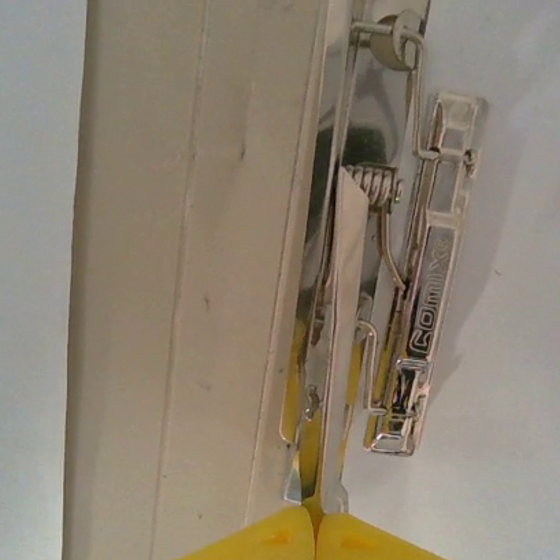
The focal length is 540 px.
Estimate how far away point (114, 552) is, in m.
0.118
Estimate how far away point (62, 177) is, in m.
0.100
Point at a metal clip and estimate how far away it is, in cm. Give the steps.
Location: (375, 44)
Endpoints: (303, 248), (454, 264)
Size in pixels = √((454 - 303)² + (264 - 248)²) = 152 px
Physical size ≈ 2.8 cm
Distance from the camera = focal length · physical size / size in pixels = 540 · 2.8 / 152 = 9.9 cm
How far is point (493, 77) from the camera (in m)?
0.094
